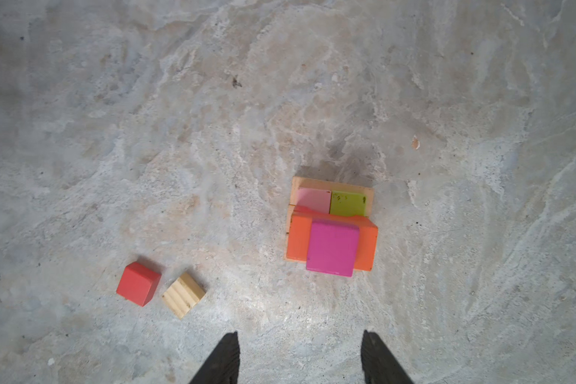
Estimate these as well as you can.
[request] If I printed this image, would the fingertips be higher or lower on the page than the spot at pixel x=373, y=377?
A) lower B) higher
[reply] B) higher
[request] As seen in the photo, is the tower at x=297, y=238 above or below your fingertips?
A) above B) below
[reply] A) above
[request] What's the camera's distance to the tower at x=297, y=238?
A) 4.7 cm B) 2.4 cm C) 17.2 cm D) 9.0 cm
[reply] C) 17.2 cm
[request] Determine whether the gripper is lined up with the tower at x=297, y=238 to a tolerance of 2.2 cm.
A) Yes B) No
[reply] A) Yes
